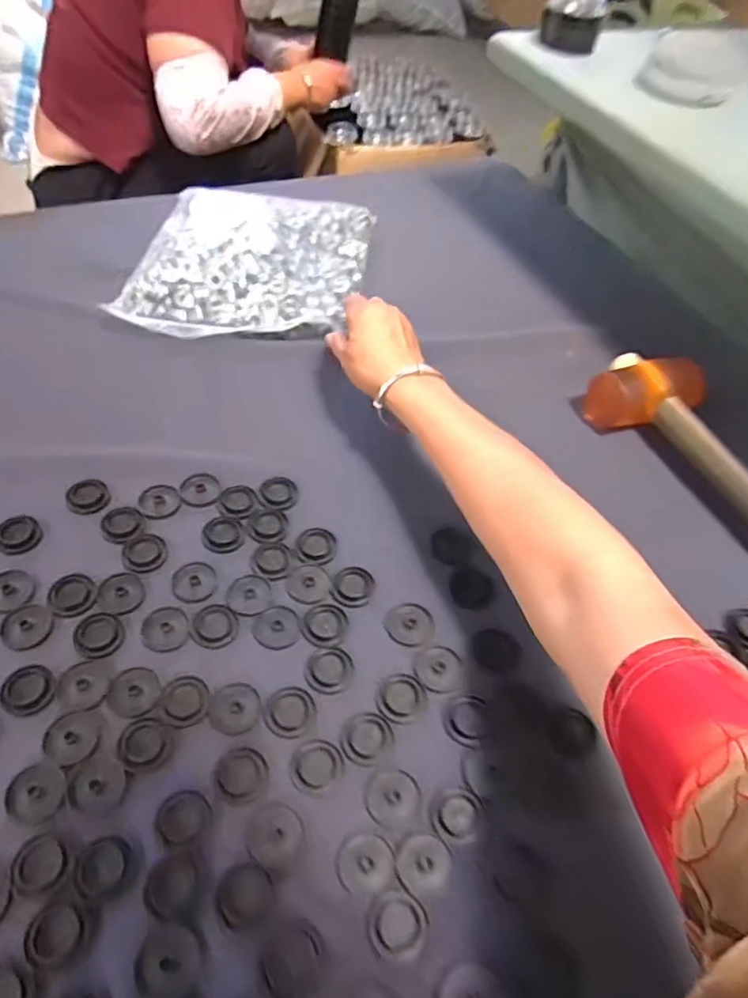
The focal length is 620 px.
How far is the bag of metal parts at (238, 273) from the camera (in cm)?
69.3
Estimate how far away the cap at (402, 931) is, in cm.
34.4
